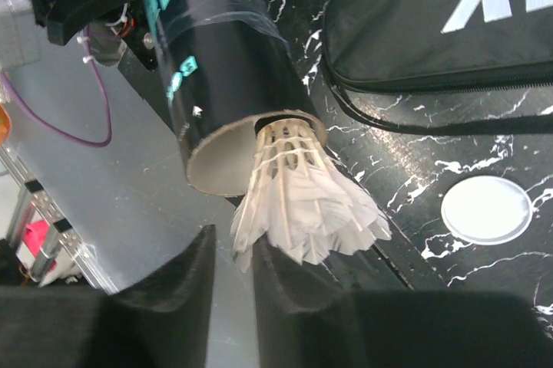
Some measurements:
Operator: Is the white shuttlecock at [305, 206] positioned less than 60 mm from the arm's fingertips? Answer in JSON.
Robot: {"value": true}
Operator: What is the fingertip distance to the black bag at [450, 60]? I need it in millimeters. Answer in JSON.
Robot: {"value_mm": 246}
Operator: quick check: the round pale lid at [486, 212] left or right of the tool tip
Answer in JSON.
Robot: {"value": "right"}
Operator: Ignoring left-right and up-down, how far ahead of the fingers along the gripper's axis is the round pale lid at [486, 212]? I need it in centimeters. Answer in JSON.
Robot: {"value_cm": 9.6}
